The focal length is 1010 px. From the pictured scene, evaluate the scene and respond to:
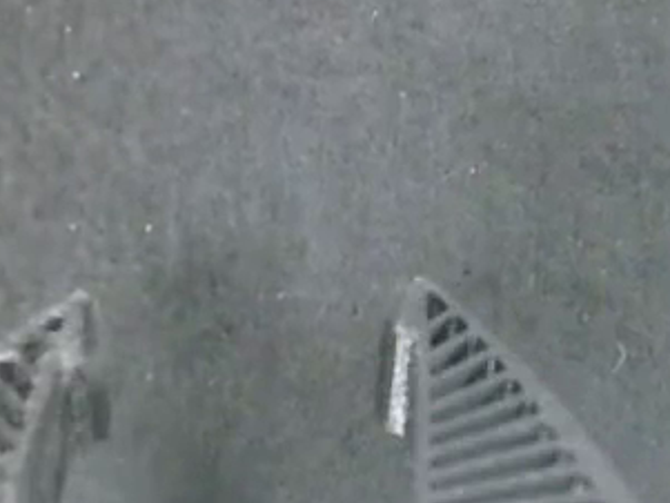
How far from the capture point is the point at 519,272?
0.174 meters

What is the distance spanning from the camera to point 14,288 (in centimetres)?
14.8

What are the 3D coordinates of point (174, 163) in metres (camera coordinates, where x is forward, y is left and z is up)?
(0.158, 0.025, 0.014)

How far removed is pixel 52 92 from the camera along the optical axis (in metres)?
0.154

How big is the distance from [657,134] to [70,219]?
103mm

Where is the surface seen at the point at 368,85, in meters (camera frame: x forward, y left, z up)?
(0.171, -0.006, 0.028)

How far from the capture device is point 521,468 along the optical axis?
0.106 m

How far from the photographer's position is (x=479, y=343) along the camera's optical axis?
0.409ft

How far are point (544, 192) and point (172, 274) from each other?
6.5cm

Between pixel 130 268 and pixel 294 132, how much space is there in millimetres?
35

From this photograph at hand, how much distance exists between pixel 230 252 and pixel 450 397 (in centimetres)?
5.5

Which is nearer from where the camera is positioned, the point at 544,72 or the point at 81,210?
the point at 81,210

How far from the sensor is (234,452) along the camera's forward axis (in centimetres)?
15.5

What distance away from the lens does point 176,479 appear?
0.152 meters

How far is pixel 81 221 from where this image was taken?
0.501 ft

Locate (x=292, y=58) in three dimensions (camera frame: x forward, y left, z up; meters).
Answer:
(0.167, 0.007, 0.032)

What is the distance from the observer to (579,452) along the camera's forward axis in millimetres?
105

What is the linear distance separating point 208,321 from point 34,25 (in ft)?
0.179

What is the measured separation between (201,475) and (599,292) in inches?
2.88
